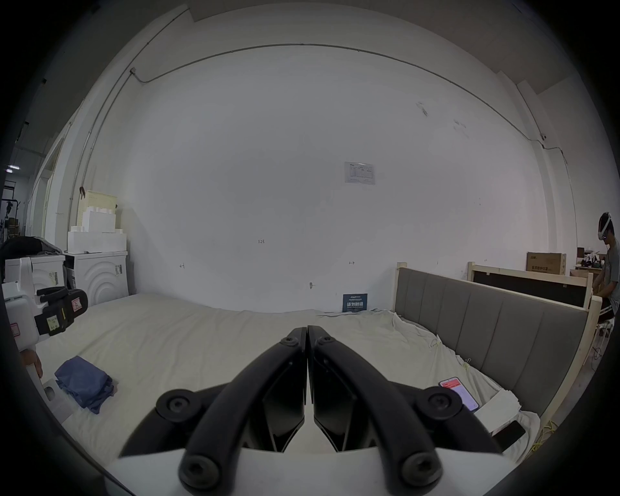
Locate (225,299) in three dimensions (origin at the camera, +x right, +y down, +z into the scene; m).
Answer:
(-0.601, 0.362, 1.177)

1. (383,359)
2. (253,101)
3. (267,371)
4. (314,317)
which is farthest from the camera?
(253,101)

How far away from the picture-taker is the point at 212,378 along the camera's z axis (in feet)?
1.431

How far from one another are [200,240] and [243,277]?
1.382 feet

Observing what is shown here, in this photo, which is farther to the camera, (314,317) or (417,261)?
(417,261)

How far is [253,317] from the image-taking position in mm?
1006

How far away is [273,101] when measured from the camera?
1164mm

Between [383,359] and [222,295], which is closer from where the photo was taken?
[383,359]

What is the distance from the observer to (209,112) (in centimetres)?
114.6

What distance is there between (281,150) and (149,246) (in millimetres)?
1341

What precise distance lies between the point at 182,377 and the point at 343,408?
0.643 metres

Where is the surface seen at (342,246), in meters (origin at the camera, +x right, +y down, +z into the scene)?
(0.215, -0.014, 1.205)

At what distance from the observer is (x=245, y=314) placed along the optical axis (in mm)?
1046

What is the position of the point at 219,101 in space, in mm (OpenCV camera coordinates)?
(-808, -1302, 1146)

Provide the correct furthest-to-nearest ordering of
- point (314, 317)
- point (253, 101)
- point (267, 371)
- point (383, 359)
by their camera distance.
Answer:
point (253, 101) > point (314, 317) > point (383, 359) > point (267, 371)

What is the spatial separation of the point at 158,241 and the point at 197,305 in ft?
2.096

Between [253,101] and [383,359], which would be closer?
[383,359]

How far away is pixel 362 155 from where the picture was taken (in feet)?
3.939

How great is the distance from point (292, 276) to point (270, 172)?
0.723 m

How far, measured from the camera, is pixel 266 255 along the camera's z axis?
1.188 m

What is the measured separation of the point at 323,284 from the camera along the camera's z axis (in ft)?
3.944

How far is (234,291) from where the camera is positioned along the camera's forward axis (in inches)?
46.45

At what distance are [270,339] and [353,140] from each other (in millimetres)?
1388
